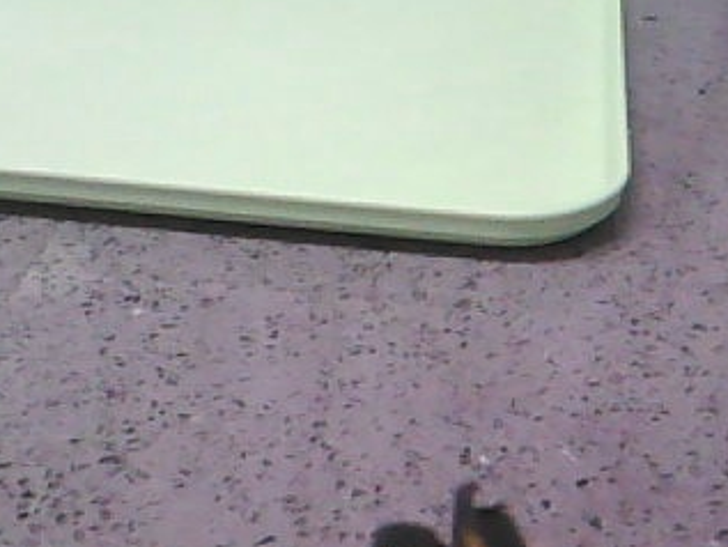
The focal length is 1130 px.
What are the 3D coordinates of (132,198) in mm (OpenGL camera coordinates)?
(-61, 20, -303)

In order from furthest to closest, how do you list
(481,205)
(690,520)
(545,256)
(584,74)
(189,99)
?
1. (584,74)
2. (189,99)
3. (481,205)
4. (545,256)
5. (690,520)

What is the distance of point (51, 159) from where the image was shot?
0.335 metres

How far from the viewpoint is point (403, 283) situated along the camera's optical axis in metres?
0.284

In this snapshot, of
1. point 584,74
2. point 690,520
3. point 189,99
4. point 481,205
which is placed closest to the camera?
point 690,520

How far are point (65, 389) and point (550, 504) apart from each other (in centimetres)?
10.6

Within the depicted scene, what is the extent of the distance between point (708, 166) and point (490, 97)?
78mm

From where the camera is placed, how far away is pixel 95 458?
226mm

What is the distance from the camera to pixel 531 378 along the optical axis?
249 millimetres

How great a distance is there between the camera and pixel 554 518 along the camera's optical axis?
21.0 centimetres

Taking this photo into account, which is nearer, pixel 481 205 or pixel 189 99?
pixel 481 205

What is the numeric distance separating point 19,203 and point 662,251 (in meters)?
0.176

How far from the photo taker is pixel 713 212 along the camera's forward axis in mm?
316

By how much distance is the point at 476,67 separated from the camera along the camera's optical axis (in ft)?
1.322

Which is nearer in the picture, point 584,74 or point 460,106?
point 460,106

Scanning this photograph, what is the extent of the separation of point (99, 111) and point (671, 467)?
220 millimetres

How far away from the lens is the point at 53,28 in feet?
1.392

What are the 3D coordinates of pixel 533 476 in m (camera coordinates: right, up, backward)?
(0.034, -0.040, -0.221)

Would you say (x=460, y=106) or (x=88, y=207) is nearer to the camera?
(x=88, y=207)

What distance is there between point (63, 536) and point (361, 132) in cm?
18.2

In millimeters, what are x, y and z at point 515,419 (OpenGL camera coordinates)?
(32, -31, -236)

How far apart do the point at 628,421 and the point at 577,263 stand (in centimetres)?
6.6

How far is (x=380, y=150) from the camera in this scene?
34.5cm
